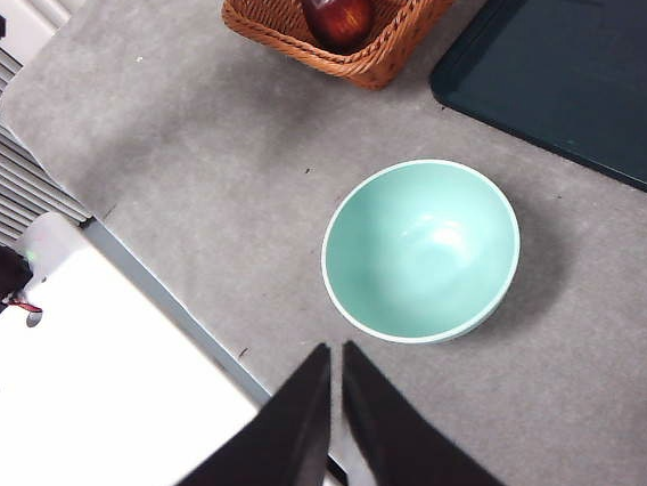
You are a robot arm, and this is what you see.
From the camera, how far is the teal bowl located at (x=422, y=250)?
A: 7.7 centimeters
B: 36.4 centimeters
C: 12.9 centimeters
D: 21.7 centimeters
B: 36.4 centimeters
Estimate the real-world distance between the teal bowl located at (x=422, y=250) and the plum located at (x=336, y=2).
A: 12.8 centimeters
B: 4.5 centimeters
C: 21.6 centimeters
D: 7.6 centimeters
C: 21.6 centimeters
From the camera's point of view, which is nearer: the point at (x=150, y=69) or the point at (x=639, y=429)?
A: the point at (x=639, y=429)
B: the point at (x=150, y=69)
A: the point at (x=639, y=429)
If I drew a straight line from the point at (x=21, y=418) to the point at (x=6, y=331), how long would it be?
A: 9.6 centimeters
B: 14.1 centimeters
A: 9.6 centimeters
Depth reading at the plum located at (x=336, y=2)?
A: 41.6 centimeters
B: 77.8 centimeters
A: 41.6 centimeters
